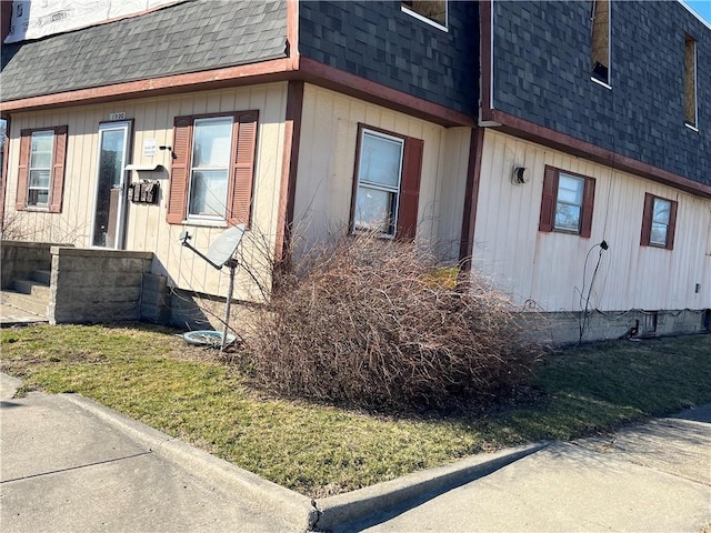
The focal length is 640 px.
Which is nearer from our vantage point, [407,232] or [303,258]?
[303,258]

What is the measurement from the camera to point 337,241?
7.94 metres

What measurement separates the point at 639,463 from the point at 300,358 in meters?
3.12

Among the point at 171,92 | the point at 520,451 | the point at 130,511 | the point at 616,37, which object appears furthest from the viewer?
the point at 616,37

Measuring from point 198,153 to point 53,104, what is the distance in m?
3.49

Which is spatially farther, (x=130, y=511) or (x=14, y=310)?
(x=14, y=310)

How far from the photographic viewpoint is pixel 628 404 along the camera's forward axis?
7.48m

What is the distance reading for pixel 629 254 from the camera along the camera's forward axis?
1283cm

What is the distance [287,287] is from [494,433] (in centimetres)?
258

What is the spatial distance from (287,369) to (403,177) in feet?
13.3

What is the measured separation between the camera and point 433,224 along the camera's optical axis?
974 centimetres

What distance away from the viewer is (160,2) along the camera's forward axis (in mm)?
9750

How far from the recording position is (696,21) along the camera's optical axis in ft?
46.8

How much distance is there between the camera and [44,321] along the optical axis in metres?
8.49

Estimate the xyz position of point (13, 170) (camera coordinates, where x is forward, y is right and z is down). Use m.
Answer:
(12.21, -6.47, -1.82)

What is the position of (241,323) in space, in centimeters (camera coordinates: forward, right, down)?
(767, -136, 68)

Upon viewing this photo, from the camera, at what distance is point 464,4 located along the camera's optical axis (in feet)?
30.8

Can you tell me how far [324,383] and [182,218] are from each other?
4187 mm

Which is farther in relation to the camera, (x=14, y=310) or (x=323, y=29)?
(x=14, y=310)

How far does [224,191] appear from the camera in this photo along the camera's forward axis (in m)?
8.62

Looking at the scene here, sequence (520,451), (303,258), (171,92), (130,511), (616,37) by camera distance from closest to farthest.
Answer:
(130,511) → (520,451) → (303,258) → (171,92) → (616,37)

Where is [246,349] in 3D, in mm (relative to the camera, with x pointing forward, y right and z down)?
(6898, -1172, 886)

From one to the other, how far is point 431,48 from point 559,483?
19.6 feet
